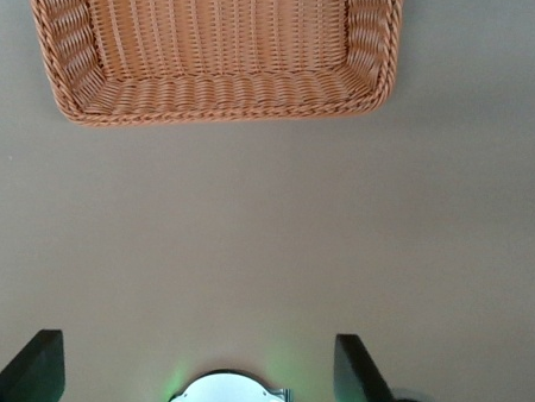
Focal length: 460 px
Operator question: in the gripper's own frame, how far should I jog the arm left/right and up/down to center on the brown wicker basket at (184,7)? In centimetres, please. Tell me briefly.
It's 3.7 centimetres to the left and 22.0 centimetres up.

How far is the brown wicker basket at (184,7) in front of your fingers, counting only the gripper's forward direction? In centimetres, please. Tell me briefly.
Looks like 34.0 centimetres.

